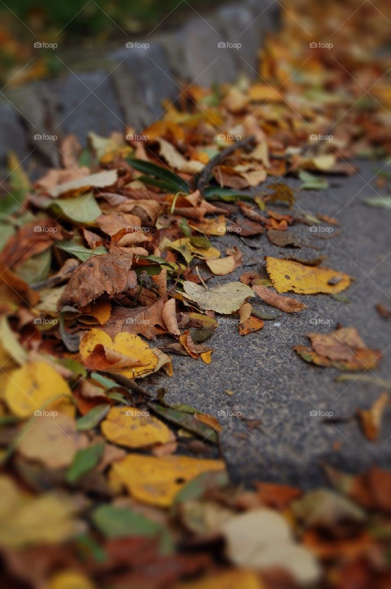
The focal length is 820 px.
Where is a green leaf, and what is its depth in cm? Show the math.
Pixel: (130, 525)
Opposite edges: (92, 512), (172, 541)
Size in the image = √((172 - 92)² + (541 - 512)²) = 85 px
True size ≈ 5.4 cm
Depth = focal length × true size / size in the image = 820 × 5.4 / 85 = 52.1 cm
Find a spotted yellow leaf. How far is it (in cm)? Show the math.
Pixel: (304, 277)
Opposite edges: (267, 271), (348, 284)
Size in the image = √((348 - 267)² + (284 - 271)²) = 82 px
True size ≈ 6.9 cm
Depth = focal length × true size / size in the image = 820 × 6.9 / 82 = 69.0 cm
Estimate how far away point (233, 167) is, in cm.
78.4
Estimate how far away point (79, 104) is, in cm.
85.8
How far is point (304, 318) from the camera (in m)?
0.661
